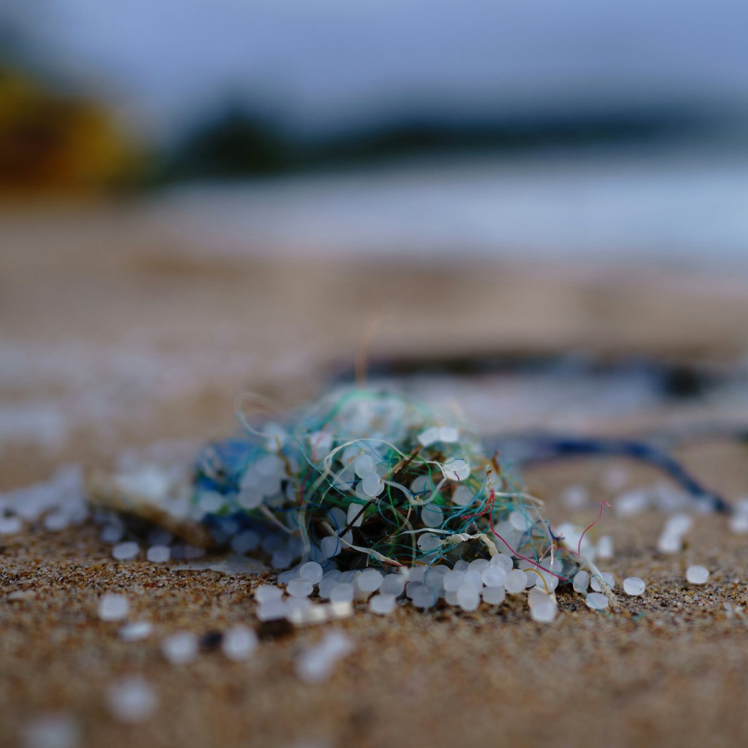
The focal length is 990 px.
### Please determine how far apart the clump of fishing line seen at [374, 492] and the spot at pixel [174, 642] are. In m, please. Just the number.
0.039

### How far away from the viewer does the clump of fishing line sit, in m? Just the number.
0.160

### Measure the red thread seen at [591, 527] to the spot at pixel [84, 635], straight line. In m, please. Just the number.
0.090

### which one is more distant the spot at pixel [10, 608] or the red thread seen at [591, 527]
red thread seen at [591, 527]

### The spot at pixel [10, 608] and the spot at pixel [735, 621]: distance, in m? Just the number.
0.115

